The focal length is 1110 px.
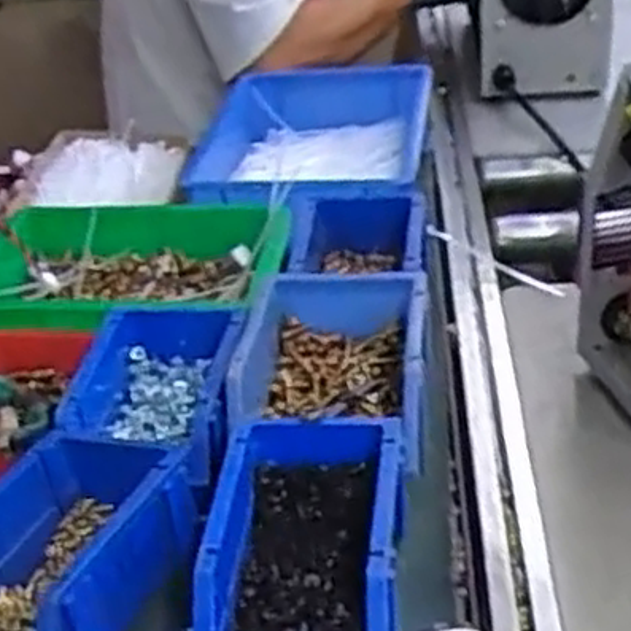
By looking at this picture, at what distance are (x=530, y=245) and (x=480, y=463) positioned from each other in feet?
1.330

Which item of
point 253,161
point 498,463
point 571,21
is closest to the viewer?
point 498,463

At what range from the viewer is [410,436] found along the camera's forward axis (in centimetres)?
66.3

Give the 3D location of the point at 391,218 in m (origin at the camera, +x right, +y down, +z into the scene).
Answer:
(0.065, -0.083, 0.949)

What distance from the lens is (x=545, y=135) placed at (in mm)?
1373

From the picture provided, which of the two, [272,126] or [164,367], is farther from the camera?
[272,126]

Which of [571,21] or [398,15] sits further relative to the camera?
[398,15]

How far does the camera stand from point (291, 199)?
0.977 meters

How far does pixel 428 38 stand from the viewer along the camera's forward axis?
73.88 inches

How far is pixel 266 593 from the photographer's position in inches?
24.12

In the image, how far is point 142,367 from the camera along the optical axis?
81.5cm

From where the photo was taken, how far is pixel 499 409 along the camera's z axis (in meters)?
0.852

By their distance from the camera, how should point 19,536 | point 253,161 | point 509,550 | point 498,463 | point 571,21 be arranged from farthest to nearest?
1. point 571,21
2. point 253,161
3. point 498,463
4. point 509,550
5. point 19,536

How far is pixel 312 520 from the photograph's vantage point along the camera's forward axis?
0.655 metres

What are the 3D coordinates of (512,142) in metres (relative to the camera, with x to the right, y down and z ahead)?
(0.245, -0.215, 1.381)

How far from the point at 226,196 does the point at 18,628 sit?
19.31 inches

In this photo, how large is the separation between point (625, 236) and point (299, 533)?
34.1cm

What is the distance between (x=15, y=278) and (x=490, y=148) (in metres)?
0.625

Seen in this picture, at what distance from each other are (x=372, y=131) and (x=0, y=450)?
0.689 m

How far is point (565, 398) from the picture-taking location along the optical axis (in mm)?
840

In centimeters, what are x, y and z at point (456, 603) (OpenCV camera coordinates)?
(8.0, 16.2, 61.7)

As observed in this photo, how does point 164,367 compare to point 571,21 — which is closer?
point 164,367

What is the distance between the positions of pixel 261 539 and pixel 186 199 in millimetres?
438
